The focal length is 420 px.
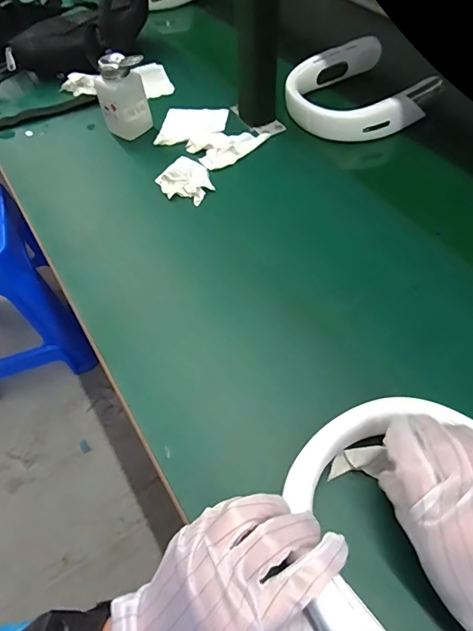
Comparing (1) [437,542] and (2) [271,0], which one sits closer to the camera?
(1) [437,542]

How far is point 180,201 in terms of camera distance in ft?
1.835

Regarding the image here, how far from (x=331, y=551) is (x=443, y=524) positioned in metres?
0.069

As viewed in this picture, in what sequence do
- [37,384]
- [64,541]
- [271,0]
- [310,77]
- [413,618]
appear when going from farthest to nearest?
[37,384]
[64,541]
[310,77]
[271,0]
[413,618]

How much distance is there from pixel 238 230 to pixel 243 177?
0.248 feet

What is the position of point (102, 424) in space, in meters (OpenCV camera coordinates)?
(-0.371, 0.303, 1.177)

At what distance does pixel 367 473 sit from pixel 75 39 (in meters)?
0.788

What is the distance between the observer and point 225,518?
0.268 m

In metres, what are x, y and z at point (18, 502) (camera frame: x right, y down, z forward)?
(-0.550, 0.471, 1.072)

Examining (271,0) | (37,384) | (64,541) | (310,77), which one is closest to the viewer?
(271,0)

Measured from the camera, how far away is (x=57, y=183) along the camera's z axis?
609mm

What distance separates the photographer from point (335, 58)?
2.249 feet

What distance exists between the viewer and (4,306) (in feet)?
4.716

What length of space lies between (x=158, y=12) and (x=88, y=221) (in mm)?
685

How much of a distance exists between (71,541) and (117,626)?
85.4 cm

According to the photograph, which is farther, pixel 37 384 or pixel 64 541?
pixel 37 384

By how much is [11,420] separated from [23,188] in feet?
2.748

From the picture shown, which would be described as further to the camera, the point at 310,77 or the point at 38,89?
the point at 38,89

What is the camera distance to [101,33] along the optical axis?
699 millimetres

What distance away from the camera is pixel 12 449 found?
1.146 meters

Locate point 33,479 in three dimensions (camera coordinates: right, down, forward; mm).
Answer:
(-527, 426, 1104)

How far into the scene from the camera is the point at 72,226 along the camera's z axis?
56.7 centimetres

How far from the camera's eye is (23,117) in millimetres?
701
